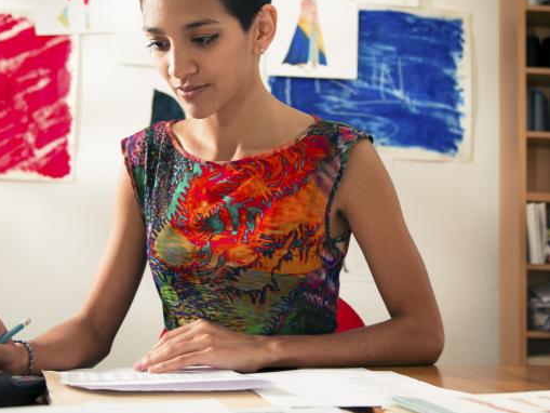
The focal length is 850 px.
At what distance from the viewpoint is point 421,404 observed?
81 centimetres

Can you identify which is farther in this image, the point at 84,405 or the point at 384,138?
the point at 384,138

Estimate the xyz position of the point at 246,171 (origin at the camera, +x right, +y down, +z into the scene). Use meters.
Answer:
(-0.05, -0.06, 1.46)

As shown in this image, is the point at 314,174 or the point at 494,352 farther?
the point at 494,352

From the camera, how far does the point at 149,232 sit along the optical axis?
4.87 ft

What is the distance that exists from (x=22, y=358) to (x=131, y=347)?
1860mm

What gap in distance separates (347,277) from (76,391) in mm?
2149

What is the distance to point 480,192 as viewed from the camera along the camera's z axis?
10.2 ft

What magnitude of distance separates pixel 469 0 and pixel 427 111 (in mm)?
465

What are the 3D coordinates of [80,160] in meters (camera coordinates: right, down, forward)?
(-0.67, -0.16, 2.98)

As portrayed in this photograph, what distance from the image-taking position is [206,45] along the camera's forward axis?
4.50ft

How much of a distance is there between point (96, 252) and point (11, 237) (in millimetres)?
285

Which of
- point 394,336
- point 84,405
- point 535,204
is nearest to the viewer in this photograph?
point 84,405

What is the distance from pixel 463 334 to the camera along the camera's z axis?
3.07 metres

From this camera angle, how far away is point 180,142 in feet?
5.19

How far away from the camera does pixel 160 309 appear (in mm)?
2954

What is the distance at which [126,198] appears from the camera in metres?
1.54

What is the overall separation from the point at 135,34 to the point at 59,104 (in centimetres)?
35

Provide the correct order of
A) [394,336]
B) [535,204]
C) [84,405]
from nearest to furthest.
[84,405]
[394,336]
[535,204]

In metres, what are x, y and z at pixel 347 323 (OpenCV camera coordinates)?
(0.13, 0.22, 1.58)

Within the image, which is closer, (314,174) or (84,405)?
(84,405)

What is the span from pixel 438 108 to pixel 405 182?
30 cm

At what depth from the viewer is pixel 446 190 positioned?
308cm
